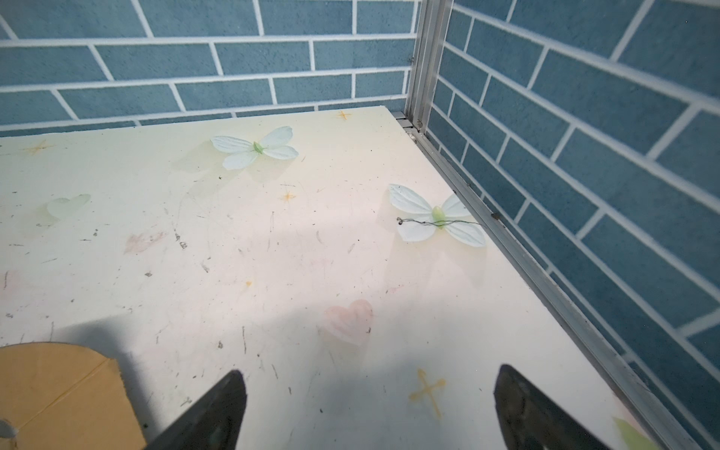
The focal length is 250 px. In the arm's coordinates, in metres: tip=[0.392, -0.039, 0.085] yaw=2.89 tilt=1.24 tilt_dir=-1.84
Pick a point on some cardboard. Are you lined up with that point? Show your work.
Cardboard: pixel (66, 407)
Where the gripper would land if lowered vertically: (358, 423)
Gap right in the image: about -0.165 m
Gap up in the image: about 0.007 m
Image right, in the arm's axes = (cos(yaw), sin(yaw)) = (cos(2.89), sin(2.89)) = (-0.969, 0.249)
Image up, in the arm's axes = (-sin(yaw), cos(yaw)) = (-0.249, -0.969)
Move = gap right * image right + gap up * image up = -0.165 * (-0.969, 0.249) + 0.007 * (-0.249, -0.969) = (0.158, -0.048) m
Goal = tip + move = (0.392, -0.039) + (0.158, -0.048) = (0.550, -0.087) m
Length of the move = sqrt(0.158^2 + (-0.048)^2) = 0.165 m
Lined up (within 0.02 m)? 0.165 >= 0.02, so no
